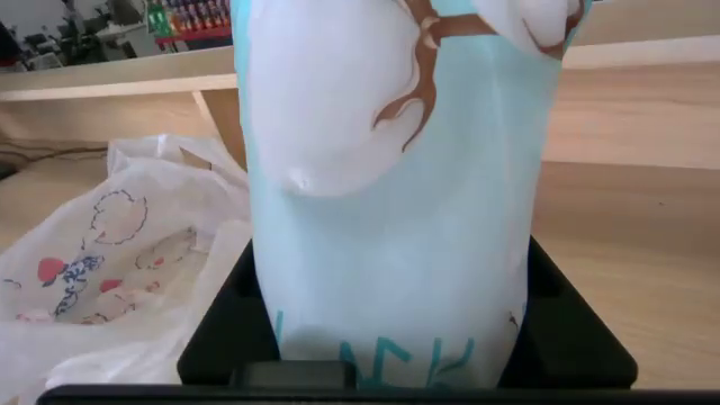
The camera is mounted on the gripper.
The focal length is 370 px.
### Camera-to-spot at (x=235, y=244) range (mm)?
308 mm

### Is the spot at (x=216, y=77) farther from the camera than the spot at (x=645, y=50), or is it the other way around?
The spot at (x=216, y=77)

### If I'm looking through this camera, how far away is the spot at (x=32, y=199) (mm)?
750 mm

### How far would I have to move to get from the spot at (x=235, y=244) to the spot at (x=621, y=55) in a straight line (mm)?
334 mm

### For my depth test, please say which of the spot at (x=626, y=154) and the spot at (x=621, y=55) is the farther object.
The spot at (x=626, y=154)

